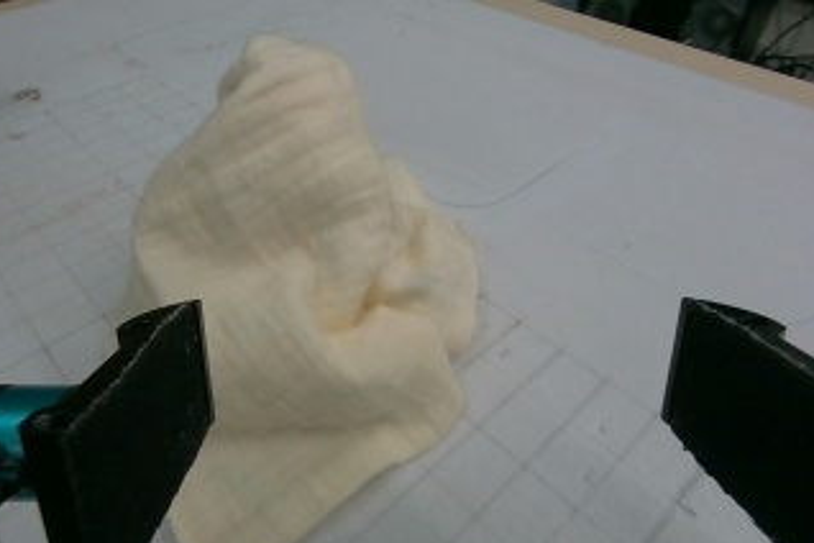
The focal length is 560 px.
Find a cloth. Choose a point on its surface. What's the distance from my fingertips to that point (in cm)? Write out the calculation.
Where the fingertips would meet: at (422, 339), depth ≈ 11.2 cm
Cloth: at (311, 295), depth ≈ 17.6 cm
Ahead = object depth - fingertip depth = 17.6 - 11.2 = 6.4 cm
Right of the fingertips ≈ -3.0 cm
Down from the fingertips ≈ -1.0 cm
Distance = √(ahead² + right² + down²) = √(6.4² + (-3.0)² + (-1.0)²) = 7.1 cm
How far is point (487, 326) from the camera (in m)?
0.216
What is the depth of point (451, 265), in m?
0.204
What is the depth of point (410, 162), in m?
0.296
